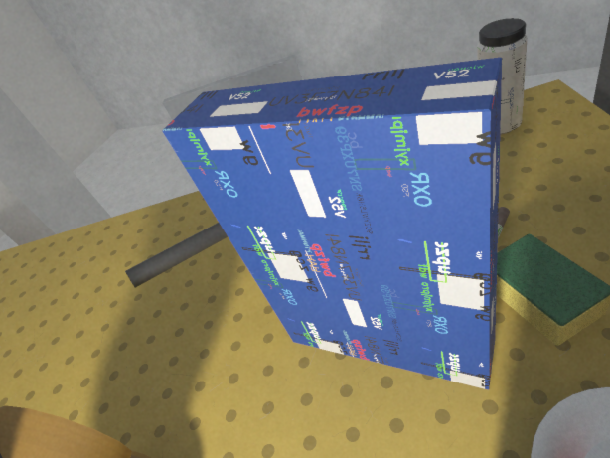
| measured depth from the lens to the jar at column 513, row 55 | 523 millimetres. |
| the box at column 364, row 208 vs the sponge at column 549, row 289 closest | The box. |
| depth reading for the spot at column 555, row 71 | 2289 millimetres. |
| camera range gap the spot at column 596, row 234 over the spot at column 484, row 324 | 148 millimetres. |
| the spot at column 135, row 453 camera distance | 385 millimetres. |
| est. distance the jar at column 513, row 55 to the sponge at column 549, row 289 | 330 millimetres. |
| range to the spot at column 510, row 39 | 512 millimetres. |
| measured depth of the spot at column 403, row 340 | 353 millimetres. |
